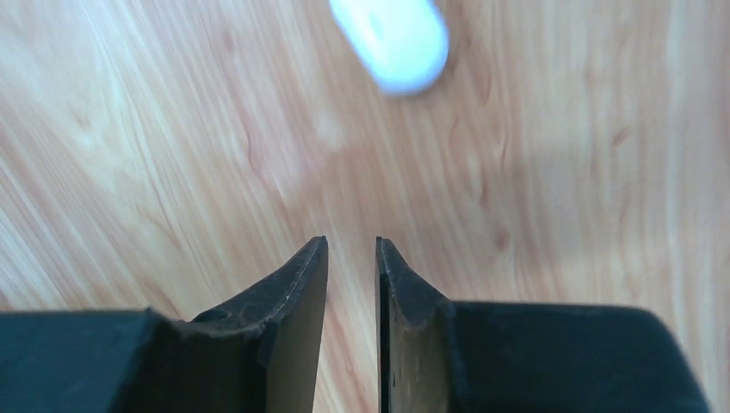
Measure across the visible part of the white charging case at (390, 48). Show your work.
True size ~ 4.4 cm
Edge pixels: (352, 48), (448, 48)
Size in pixels = 448 - 352 = 96 px
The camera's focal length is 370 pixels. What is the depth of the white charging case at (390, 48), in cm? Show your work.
Depth = focal length * true size / size in pixels = 370 * 4.4 / 96 = 17.0 cm
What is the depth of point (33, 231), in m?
0.21
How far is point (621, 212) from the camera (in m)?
0.21
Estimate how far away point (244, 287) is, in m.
0.22
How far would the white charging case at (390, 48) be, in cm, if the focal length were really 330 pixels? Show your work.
Depth = focal length * true size / size in pixels = 330 * 4.4 / 96 = 15.1 cm
